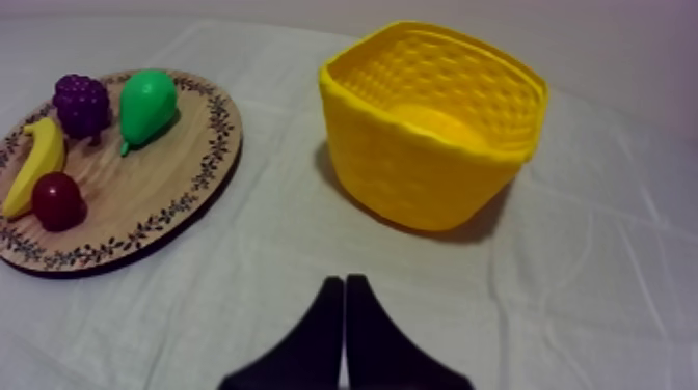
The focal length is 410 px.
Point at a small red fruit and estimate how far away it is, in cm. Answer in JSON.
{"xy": [59, 207], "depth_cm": 26.6}
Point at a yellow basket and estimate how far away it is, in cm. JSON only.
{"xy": [434, 102], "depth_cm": 47.1}
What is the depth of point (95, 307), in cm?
24.5
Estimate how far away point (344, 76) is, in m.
0.35
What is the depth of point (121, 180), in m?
0.33
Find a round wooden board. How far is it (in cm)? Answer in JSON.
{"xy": [143, 189], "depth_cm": 32.5}
